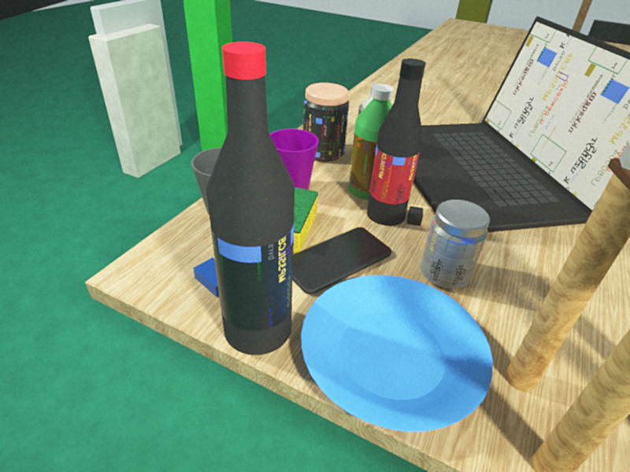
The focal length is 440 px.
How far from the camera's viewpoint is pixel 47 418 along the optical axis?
3.642ft

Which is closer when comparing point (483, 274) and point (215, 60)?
point (483, 274)

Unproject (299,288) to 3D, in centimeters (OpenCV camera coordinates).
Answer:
(-1.9, 6.5, 54.5)

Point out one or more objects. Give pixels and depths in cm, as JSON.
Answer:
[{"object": "cube", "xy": [415, 215], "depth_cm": 65.1}, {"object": "laptop", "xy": [536, 135], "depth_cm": 80.1}, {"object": "bottle", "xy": [251, 213], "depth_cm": 35.0}]

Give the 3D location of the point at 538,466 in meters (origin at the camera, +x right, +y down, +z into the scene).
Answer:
(0.194, 0.200, 0.378)

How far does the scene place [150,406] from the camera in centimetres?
114.8

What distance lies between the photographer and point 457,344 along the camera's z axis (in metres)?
0.475

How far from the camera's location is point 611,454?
39.8cm

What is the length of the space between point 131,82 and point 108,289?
155.8 centimetres

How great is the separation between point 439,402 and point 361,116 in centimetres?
41.2

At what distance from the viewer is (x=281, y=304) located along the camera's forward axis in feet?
1.421

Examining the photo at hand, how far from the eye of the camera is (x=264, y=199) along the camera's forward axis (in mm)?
349

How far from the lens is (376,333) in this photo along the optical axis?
49.0 cm

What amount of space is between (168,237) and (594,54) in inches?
28.57

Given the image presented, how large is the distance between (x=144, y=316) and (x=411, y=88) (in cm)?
42.5

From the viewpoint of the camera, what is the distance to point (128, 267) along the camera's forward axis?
0.559 m

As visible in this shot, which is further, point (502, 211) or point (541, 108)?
point (541, 108)

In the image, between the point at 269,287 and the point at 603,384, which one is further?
the point at 269,287
